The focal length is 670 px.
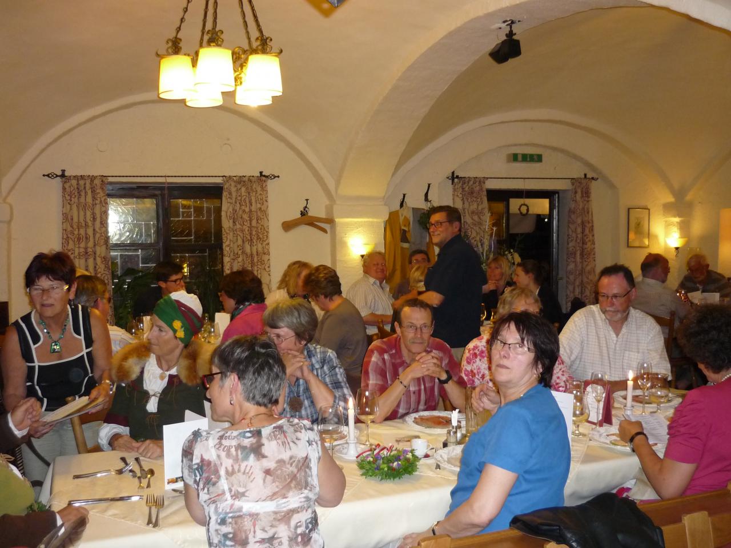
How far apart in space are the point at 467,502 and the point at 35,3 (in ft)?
14.9

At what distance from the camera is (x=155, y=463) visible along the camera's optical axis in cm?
268

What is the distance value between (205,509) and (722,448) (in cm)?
174

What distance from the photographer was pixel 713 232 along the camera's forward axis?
10.4 m

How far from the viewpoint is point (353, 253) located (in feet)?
27.4

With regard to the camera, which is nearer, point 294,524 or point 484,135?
point 294,524

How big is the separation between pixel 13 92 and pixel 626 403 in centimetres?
575

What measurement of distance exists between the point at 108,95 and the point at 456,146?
4513 millimetres

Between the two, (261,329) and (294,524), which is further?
(261,329)

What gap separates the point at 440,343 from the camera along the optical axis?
3.83 metres

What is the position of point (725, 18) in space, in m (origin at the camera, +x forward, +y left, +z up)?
(3.54, -1.90, 1.35)

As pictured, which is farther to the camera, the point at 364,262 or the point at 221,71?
the point at 364,262

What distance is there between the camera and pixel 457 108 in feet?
26.3

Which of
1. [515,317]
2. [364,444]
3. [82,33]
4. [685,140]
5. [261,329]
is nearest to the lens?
[515,317]

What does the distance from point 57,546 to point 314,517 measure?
684 mm

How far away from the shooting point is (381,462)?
248 centimetres

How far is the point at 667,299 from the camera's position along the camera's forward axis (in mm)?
6523

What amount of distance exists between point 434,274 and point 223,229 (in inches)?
153

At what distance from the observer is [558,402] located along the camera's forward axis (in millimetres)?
2553

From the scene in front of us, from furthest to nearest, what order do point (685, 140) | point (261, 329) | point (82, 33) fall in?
1. point (685, 140)
2. point (82, 33)
3. point (261, 329)

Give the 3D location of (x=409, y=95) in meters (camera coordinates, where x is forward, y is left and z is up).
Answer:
(6.32, -0.42, 1.69)

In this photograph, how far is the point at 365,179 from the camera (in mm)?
7934

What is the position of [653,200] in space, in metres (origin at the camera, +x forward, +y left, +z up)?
(10.27, -4.40, 1.13)
